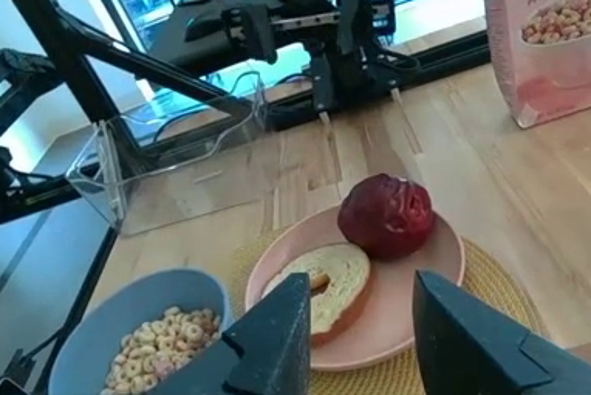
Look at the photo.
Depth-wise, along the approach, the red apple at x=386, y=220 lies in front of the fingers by 30 cm.
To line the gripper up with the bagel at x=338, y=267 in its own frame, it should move 1 cm to the right and 15 cm down.
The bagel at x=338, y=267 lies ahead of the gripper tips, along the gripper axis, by 31 cm.
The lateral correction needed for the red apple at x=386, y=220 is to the right.
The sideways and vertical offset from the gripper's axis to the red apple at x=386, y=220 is 5 cm to the right and 11 cm down.
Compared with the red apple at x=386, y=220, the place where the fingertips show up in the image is lower.
